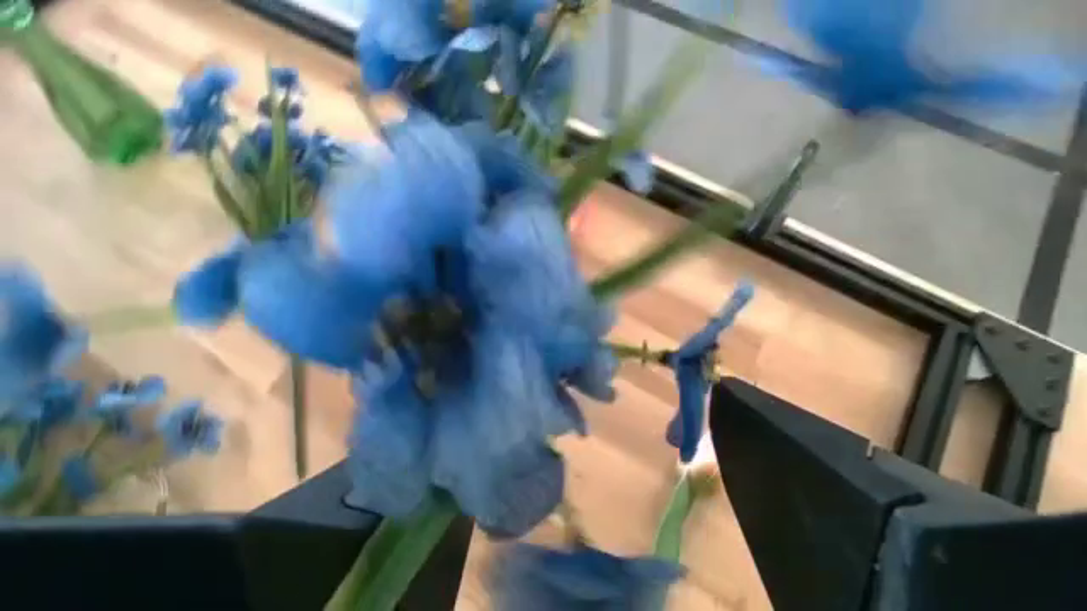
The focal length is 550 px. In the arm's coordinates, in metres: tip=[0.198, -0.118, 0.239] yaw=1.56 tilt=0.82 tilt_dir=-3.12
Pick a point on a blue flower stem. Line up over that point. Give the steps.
Blue flower stem: pixel (394, 560)
Going straight down, the gripper lands at: (585, 521)
Error right in the image ≈ -0.027 m
Error up in the image ≈ -0.030 m
Image right, in the arm's axes = (cos(yaw), sin(yaw)) = (cos(1.56), sin(1.56)) = (0.011, 1.000)
Image up, in the arm's axes = (-sin(yaw), cos(yaw)) = (-1.000, 0.011)
Move = error right * image right + error up * image up = -0.027 * (0.011, 1.000) + (-0.030) * (-1.000, 0.011) = (0.030, -0.027) m
Goal = tip + move = (0.198, -0.118) + (0.030, -0.027) = (0.228, -0.145) m
Distance to move = sqrt(0.030^2 + (-0.027)^2) = 0.040 m
Lined up to begin with (within 0.02 m)? 0.040 >= 0.02, so no
